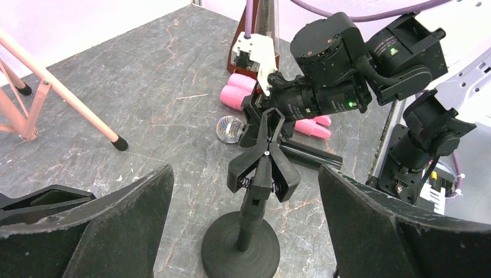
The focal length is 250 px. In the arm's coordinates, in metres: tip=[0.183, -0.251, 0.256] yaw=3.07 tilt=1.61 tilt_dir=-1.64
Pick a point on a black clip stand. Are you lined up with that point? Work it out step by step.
Black clip stand: at (241, 243)
Where the gripper would land, going straight down: (229, 276)
Error right in the picture ≈ 0.012 m
Error up in the picture ≈ 0.029 m
Picture right, in the arm's axes = (cos(yaw), sin(yaw)) = (cos(3.07), sin(3.07)) = (-0.997, 0.072)
Picture up, in the arm's axes = (-sin(yaw), cos(yaw)) = (-0.072, -0.997)
Move = error right × picture right + error up × picture up = 0.012 × (-0.997, 0.072) + 0.029 × (-0.072, -0.997) = (-0.014, -0.028) m
Target = tip + move = (0.183, -0.251) + (-0.014, -0.028) = (0.169, -0.279) m
Length of the move = √((-0.014)² + (-0.028)²) = 0.031 m
Lined up (within 0.02 m)? 0.031 ≥ 0.02, so no
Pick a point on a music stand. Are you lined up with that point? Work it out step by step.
Music stand: at (21, 125)
Where the gripper would land, going straight down: (229, 276)
Error right in the picture ≈ -0.331 m
Error up in the picture ≈ 0.190 m
Picture right, in the arm's axes = (cos(yaw), sin(yaw)) = (cos(3.07), sin(3.07)) = (-0.997, 0.072)
Picture up, in the arm's axes = (-sin(yaw), cos(yaw)) = (-0.072, -0.997)
Move = error right × picture right + error up × picture up = -0.331 × (-0.997, 0.072) + 0.190 × (-0.072, -0.997) = (0.316, -0.213) m
Target = tip + move = (0.183, -0.251) + (0.316, -0.213) = (0.499, -0.464) m
Length of the move = √(0.316² + (-0.213)²) = 0.381 m
Lined up (within 0.02 m)? 0.381 ≥ 0.02, so no
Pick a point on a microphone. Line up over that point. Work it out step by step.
Microphone: at (229, 125)
Where the gripper would land, going straight down: (229, 276)
Error right in the picture ≈ -0.011 m
Error up in the picture ≈ 0.255 m
Picture right, in the arm's axes = (cos(yaw), sin(yaw)) = (cos(3.07), sin(3.07)) = (-0.997, 0.072)
Picture up, in the arm's axes = (-sin(yaw), cos(yaw)) = (-0.072, -0.997)
Move = error right × picture right + error up × picture up = -0.011 × (-0.997, 0.072) + 0.255 × (-0.072, -0.997) = (-0.007, -0.255) m
Target = tip + move = (0.183, -0.251) + (-0.007, -0.255) = (0.176, -0.506) m
Length of the move = √((-0.007)² + (-0.255)²) = 0.255 m
Lined up already (within 0.02 m)? 0.255 ≥ 0.02, so no
